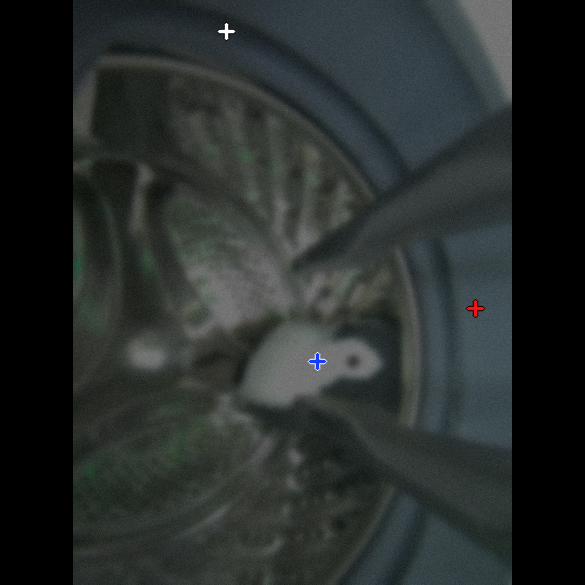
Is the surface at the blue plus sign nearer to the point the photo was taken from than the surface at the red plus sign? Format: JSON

{"result": false}

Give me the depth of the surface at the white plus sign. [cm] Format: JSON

{"result_cm": 12.7}

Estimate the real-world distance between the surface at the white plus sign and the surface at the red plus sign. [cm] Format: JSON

{"result_cm": 19.9}

